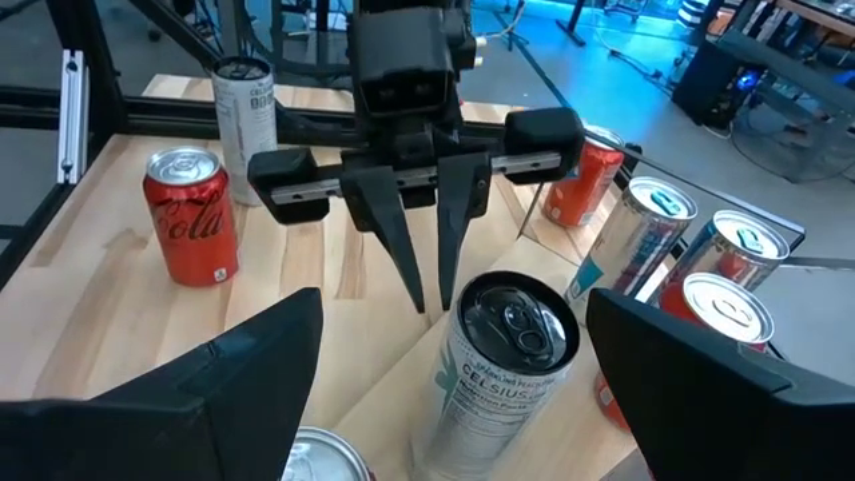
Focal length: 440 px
Prompt: From the wrist camera, does the canned beverage at (x=655, y=213) show up left or right of the gripper?
Response: Right.

Prompt: Where's the silver can at (x=738, y=249) relative to the claw, left or right?
Response: Right.

Prompt: if the hand moves 5.1 inches straight ahead, does it still fall short of the canned beverage at (x=655, y=213)
Response: Yes.

Prompt: How much distance separates the camera from the silver can at (x=738, y=249)? Round it. Write numbers in words.
Response: Twelve inches.

